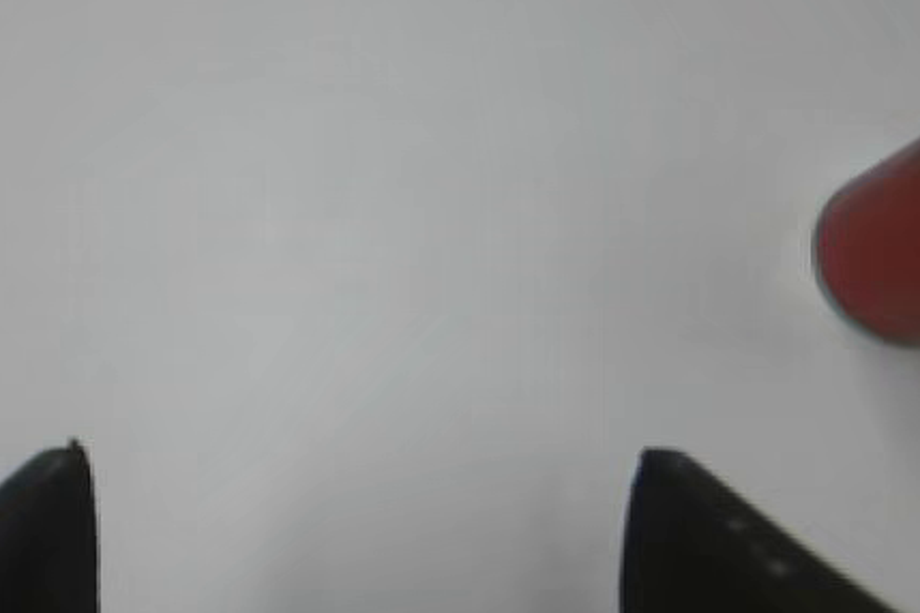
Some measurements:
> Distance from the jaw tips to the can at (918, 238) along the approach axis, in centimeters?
I'd say 15.1 cm.
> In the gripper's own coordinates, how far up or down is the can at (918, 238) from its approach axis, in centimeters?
Shift 2.2 cm down.
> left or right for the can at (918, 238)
The answer is right.
